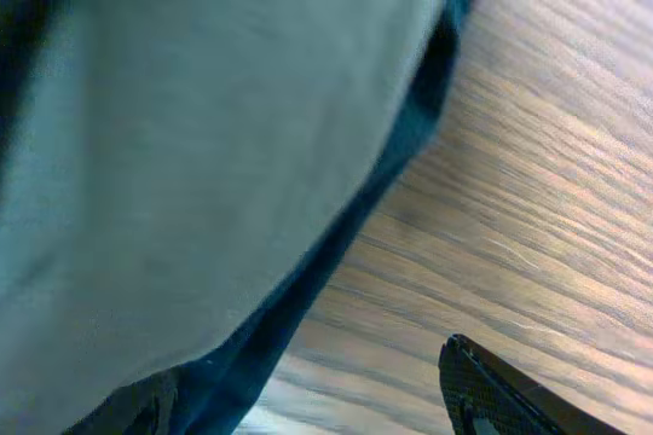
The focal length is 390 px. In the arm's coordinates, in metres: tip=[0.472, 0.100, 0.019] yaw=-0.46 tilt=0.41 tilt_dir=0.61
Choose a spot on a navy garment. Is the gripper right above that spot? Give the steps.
Navy garment: at (224, 378)
Going straight down, the gripper lands at: (287, 317)
Error right in the picture ≈ -0.019 m
Error up in the picture ≈ -0.020 m
Picture right, in the arm's axes = (cos(yaw), sin(yaw)) = (cos(-0.46), sin(-0.46)) = (0.896, -0.444)
Picture up, in the arm's axes = (-sin(yaw), cos(yaw)) = (0.444, 0.896)
Move = error right × picture right + error up × picture up = -0.019 × (0.896, -0.444) + (-0.020) × (0.444, 0.896) = (-0.026, -0.009) m
Target = tip + move = (0.472, 0.100) + (-0.026, -0.009) = (0.446, 0.091) m
Distance to move = √((-0.026)² + (-0.009)²) = 0.028 m
Lined up (within 0.02 m)? 0.028 ≥ 0.02, so no
